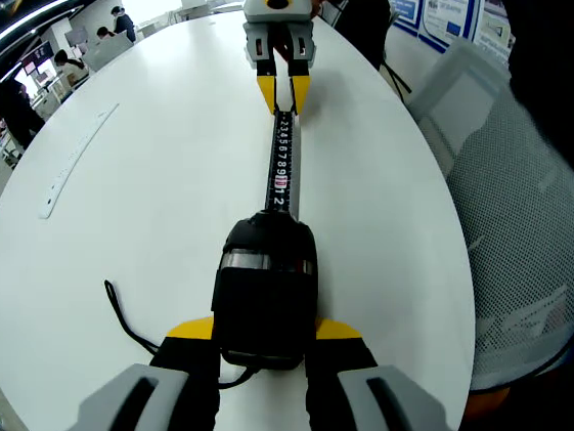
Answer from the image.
Tell which is farther away: point (343, 238) or the case near (266, 278). Reply in plain English. Answer: Probably point (343, 238).
Point (174, 269) — depth? Reply in plain English. Answer: Roughly 16.0 centimeters from the viewpoint.
Work out how far point (357, 315) is from the camera's viewpoint. Reply in plain English. Answer: About 14.8 centimeters from the camera.
Next, the distance between the case near (266, 278) and point (225, 402). Reply in plain English. Answer: I'd say 12.2 centimeters.
how far is it point (357, 315) to point (174, 269)
Reply in plain English. Answer: That's roughly 15.4 centimeters.
Next, the distance between point (343, 238) and point (324, 330). Reply in plain English. Answer: My estimate is 9.9 centimeters.
How far does point (225, 402) lie from the point of view of this shot? Reply in plain English. Answer: Point (225, 402) sits about 10.9 centimeters away.
